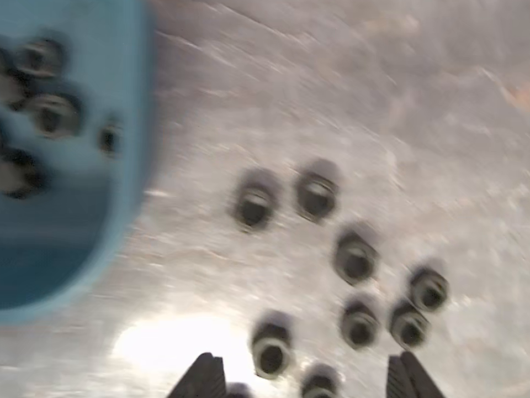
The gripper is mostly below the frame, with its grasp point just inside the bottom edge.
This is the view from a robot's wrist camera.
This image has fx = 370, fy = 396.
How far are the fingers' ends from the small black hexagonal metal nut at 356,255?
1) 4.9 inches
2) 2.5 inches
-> 1) 4.9 inches
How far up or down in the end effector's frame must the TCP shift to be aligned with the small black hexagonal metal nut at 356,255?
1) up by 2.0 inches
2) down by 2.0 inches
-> 2) down by 2.0 inches
